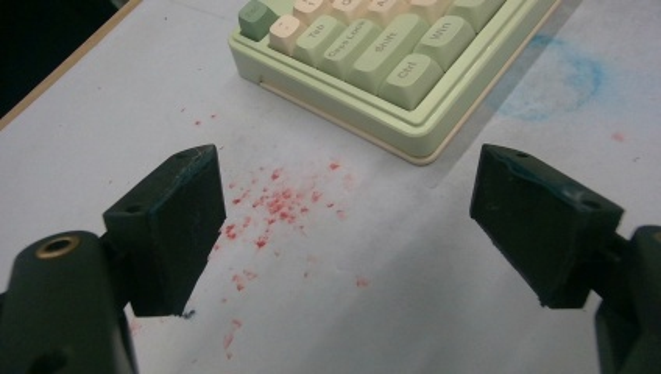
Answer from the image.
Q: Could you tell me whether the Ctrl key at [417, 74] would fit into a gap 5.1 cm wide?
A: Yes.
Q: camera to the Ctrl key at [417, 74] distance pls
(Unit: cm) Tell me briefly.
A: The Ctrl key at [417, 74] is at a depth of 13.5 cm.
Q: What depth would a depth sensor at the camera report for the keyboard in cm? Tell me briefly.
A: The camera sees the keyboard at a depth of 14.5 cm.
